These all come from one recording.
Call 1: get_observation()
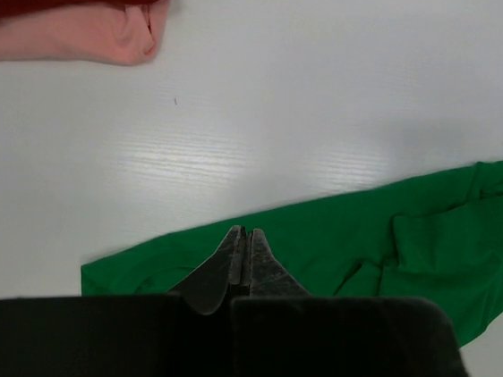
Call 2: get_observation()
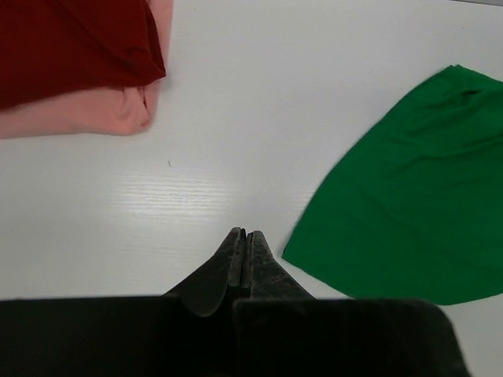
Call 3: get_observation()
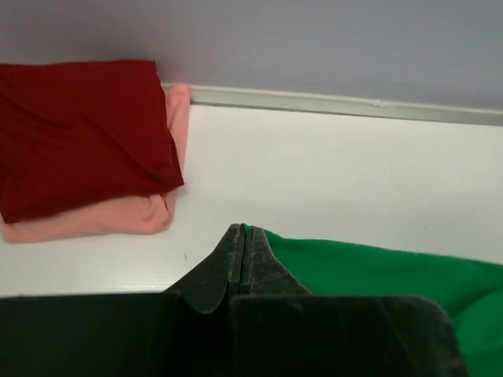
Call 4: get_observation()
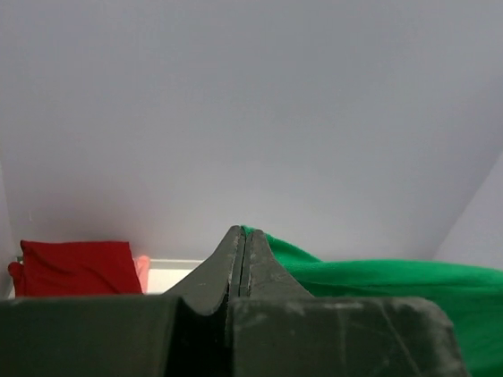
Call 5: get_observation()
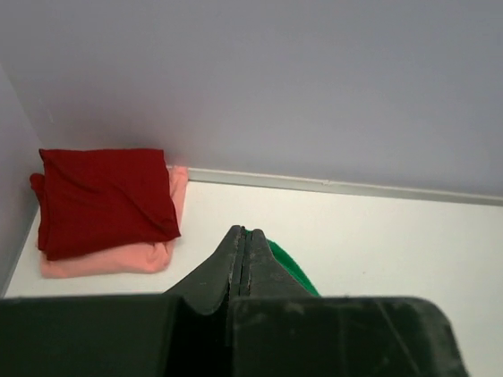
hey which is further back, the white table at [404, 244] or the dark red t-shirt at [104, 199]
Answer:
white table
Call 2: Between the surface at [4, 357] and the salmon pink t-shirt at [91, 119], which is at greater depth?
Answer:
salmon pink t-shirt at [91, 119]
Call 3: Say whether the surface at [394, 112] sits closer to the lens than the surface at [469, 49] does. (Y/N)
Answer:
N.
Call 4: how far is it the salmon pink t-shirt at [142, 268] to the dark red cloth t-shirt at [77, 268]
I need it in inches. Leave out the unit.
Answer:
6.1
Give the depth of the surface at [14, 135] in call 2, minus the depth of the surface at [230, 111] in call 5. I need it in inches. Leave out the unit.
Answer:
-9.7
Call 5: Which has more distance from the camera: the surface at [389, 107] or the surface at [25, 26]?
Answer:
surface at [389, 107]
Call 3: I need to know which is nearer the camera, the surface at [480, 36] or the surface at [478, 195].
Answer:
surface at [480, 36]
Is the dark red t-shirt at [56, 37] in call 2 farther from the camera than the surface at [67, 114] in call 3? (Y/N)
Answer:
N.
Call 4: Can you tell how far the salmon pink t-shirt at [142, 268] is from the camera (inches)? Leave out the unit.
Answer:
32.9
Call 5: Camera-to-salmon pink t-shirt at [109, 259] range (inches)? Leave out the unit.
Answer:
24.1
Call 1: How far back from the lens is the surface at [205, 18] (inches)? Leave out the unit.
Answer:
14.3
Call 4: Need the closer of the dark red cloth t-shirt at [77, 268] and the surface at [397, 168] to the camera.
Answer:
dark red cloth t-shirt at [77, 268]
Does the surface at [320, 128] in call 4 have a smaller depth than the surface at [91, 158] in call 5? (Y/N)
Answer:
N.
